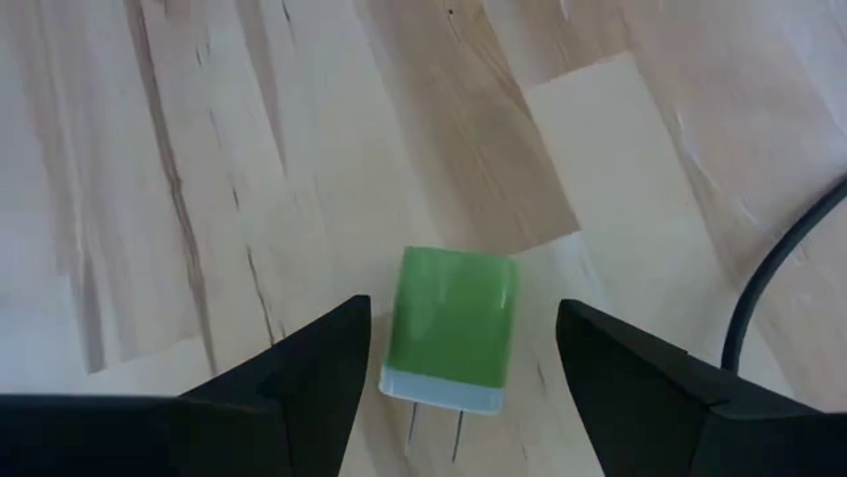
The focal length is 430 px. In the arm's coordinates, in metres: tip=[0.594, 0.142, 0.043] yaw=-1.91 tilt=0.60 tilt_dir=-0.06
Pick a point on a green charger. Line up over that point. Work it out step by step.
Green charger: at (450, 329)
Spot straight below the gripper: (466, 317)
Offset right in the image ~ -0.003 m
Offset up in the image ~ -0.003 m
Image right, in the arm's axes = (cos(yaw), sin(yaw)) = (cos(-1.91), sin(-1.91)) = (-0.333, -0.943)
Image up, in the arm's axes = (-sin(yaw), cos(yaw)) = (0.943, -0.333)
Move = offset right * image right + offset up * image up = -0.003 * (-0.333, -0.943) + (-0.003) * (0.943, -0.333) = (-0.002, 0.004) m
Goal = tip + move = (0.594, 0.142) + (-0.002, 0.004) = (0.592, 0.146) m
Distance to move = sqrt((-0.002)**2 + 0.004**2) = 0.004 m
Lined up before moving (within 0.02 m)? 0.004 < 0.02, so yes
